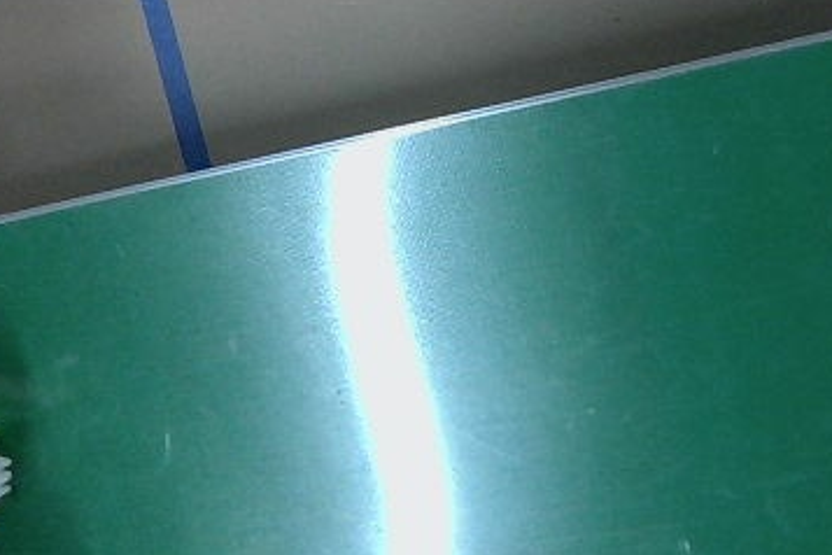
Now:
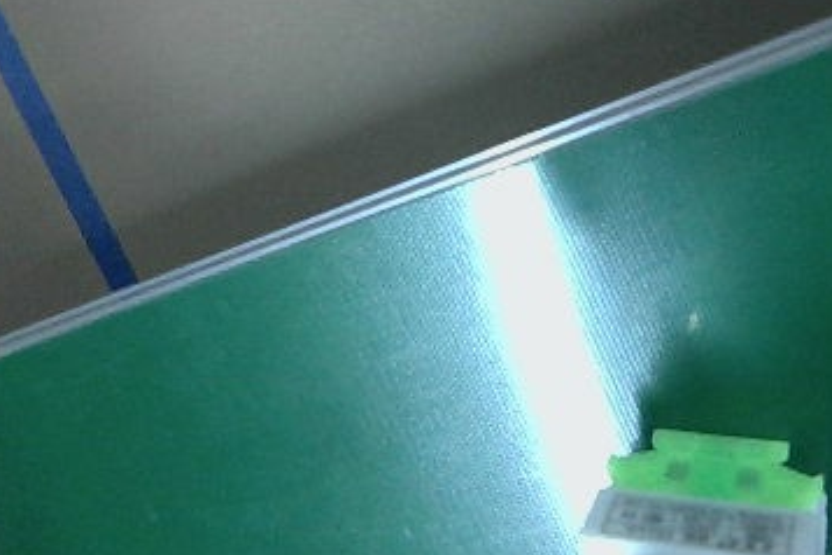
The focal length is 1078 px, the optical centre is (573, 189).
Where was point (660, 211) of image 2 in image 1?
[648, 146]
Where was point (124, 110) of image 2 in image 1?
[236, 44]
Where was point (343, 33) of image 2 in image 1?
[420, 14]
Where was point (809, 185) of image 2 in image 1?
[744, 142]
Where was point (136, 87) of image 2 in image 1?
[250, 28]
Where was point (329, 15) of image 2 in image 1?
out of view
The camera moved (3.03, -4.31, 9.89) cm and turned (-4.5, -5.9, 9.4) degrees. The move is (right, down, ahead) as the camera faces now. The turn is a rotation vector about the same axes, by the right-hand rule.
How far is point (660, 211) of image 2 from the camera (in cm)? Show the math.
Match in image 1: (648, 146)
Lens distortion: small
With the camera's turn undone = (648, 146) rotated by (4.5, 5.9, -9.4) degrees = (746, 39)
Disparity in y = 39 - 211 = -172 px
Pixels from centre = 39 - 189 = -150 px
Depth = (focal length · move down - pixels from centre · move ahead) / disparity = (1078 · (-4.31) - (-150) · 9.89) / (-172) = (-4646.18 - (-1483.5)) / (-172) = -3162.68 / (-172) = 18.4 cm
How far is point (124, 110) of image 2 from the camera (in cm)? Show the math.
Match in image 1: (236, 44)
Lens distortion: small
With the camera's turn undone = (236, 44) rotated by (4.5, 5.9, -9.4) degrees = (325, 10)
Disparity in x = 325 - 124 = 201 px
Pixels from centre = 325 - 573 = -248 px
Depth = (focal length · move right - pixels from centre · move ahead) / disparity = (1078 · 3.03 - (-248) · 9.89) / 201 = (3266.34 - (-2452.72)) / 201 = 5719.06 / 201 = 28.5 cm
